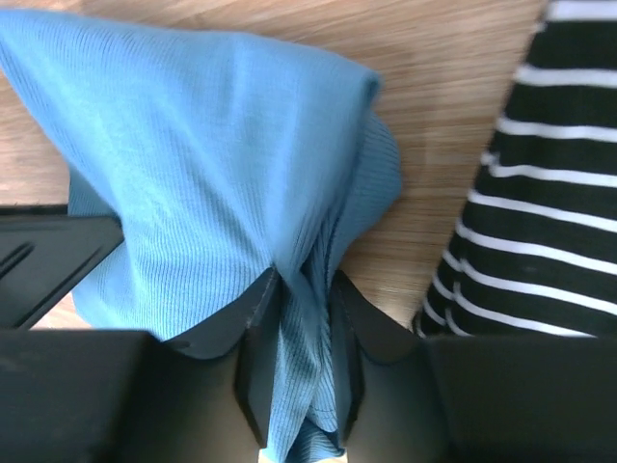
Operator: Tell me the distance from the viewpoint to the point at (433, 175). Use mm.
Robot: The depth of the point at (433, 175) is 115 mm.
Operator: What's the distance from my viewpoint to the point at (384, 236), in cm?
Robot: From the viewpoint of this photo, the point at (384, 236) is 13.3 cm away.
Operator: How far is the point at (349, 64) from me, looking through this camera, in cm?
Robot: The distance between the lens and the point at (349, 64) is 10.4 cm.
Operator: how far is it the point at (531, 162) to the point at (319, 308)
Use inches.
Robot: As the crow flies, the point at (531, 162) to the point at (319, 308) is 3.0 in.
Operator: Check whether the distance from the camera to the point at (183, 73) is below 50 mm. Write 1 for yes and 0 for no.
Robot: 0
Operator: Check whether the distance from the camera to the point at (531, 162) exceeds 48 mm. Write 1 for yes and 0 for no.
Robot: 1
